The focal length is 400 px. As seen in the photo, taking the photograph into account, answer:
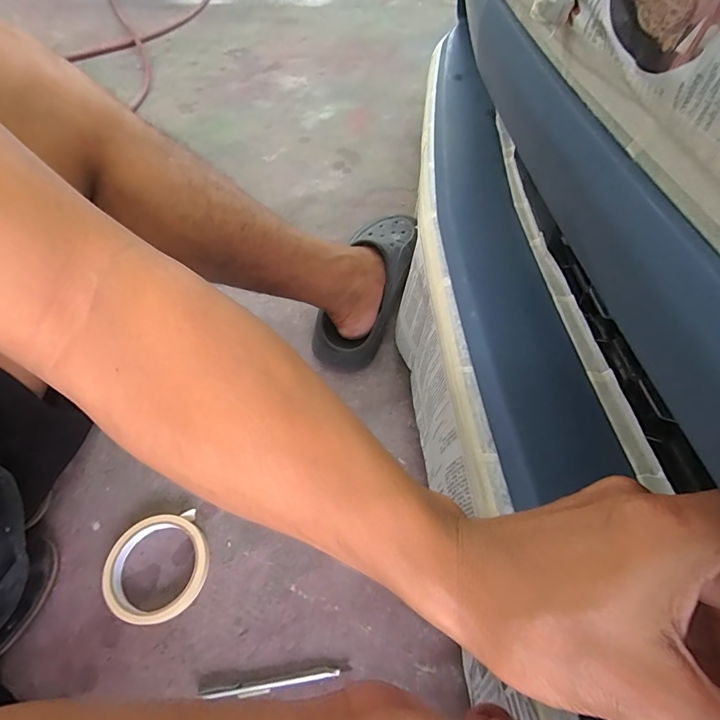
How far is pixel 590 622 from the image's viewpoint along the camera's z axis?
13.4cm

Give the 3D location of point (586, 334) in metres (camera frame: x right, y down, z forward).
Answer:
(0.172, -0.019, 0.301)

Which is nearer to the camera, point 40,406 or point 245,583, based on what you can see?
point 40,406

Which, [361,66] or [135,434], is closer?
[135,434]

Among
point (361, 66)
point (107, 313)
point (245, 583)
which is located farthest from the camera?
point (361, 66)

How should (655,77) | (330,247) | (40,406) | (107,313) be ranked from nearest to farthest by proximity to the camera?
(655,77) < (107,313) < (40,406) < (330,247)

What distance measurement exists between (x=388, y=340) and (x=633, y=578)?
0.458 meters

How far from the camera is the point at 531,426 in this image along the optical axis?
0.898ft

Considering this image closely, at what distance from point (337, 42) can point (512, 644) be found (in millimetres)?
1431

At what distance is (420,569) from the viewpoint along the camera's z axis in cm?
15.7

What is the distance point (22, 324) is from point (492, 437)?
0.272 metres

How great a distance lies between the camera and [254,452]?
0.169 meters

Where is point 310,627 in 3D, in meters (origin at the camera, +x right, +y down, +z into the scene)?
(-0.048, 0.257, 0.380)

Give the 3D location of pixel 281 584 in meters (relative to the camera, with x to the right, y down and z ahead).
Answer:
(-0.079, 0.226, 0.398)

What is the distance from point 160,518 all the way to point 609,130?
471 mm

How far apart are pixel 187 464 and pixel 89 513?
0.344 meters

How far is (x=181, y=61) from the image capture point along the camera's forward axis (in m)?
1.031

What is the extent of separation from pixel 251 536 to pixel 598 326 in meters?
0.384

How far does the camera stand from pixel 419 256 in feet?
1.363

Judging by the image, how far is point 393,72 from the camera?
100.4 cm

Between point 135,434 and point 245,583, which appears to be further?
point 245,583

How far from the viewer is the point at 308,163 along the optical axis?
79.1 cm

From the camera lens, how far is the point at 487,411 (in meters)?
0.290
